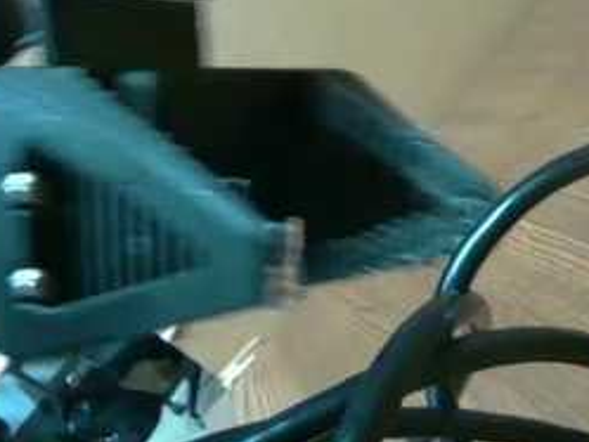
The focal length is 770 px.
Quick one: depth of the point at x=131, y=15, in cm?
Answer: around 21 centimetres
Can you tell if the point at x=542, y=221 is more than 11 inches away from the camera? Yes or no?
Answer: yes
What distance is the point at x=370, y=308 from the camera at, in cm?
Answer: around 86 centimetres
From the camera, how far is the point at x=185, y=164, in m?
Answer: around 0.15 metres
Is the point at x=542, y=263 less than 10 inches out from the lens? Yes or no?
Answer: no
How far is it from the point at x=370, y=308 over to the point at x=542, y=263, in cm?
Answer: around 25 centimetres
